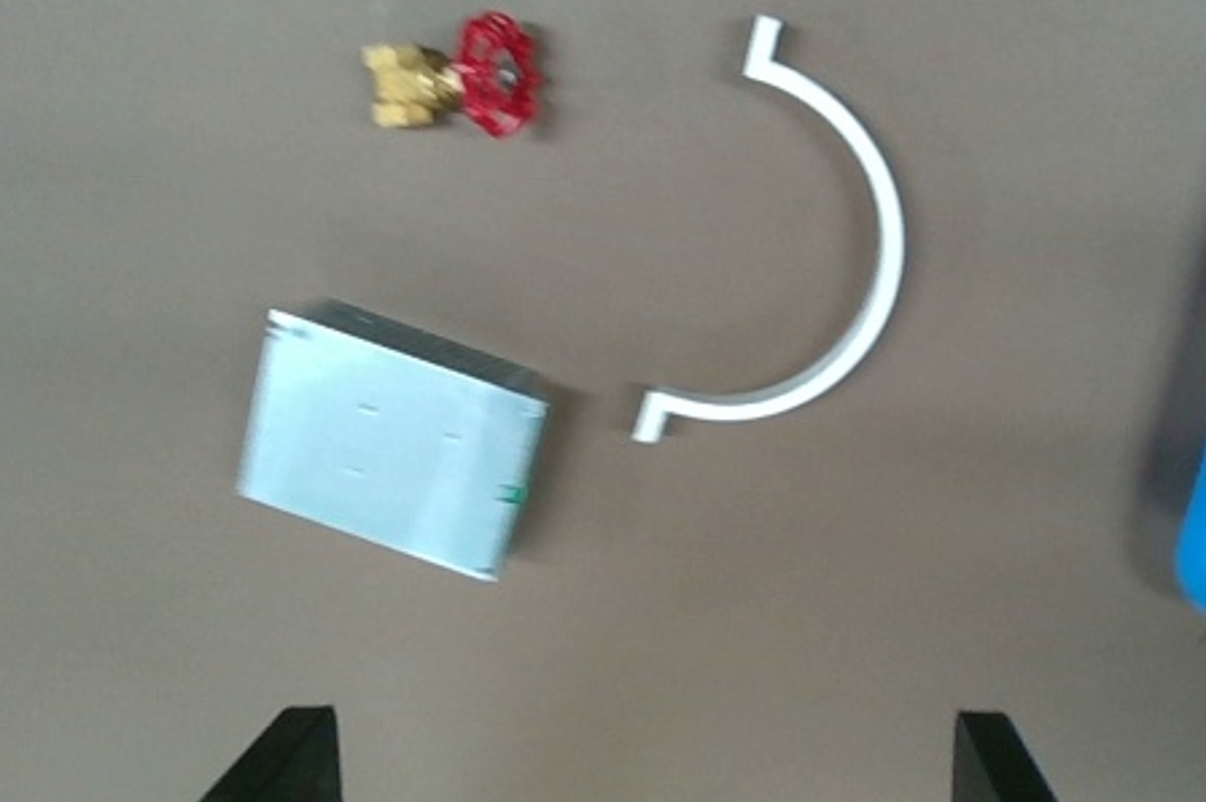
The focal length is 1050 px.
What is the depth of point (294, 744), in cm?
13.6
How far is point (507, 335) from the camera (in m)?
0.507
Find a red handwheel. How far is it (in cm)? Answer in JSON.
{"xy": [496, 52], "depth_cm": 43.3}
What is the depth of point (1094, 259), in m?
0.471
